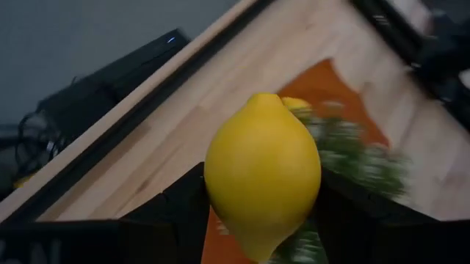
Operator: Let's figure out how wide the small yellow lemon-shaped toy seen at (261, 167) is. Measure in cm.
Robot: 4.6 cm
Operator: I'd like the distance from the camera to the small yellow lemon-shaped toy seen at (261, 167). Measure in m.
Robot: 0.079 m
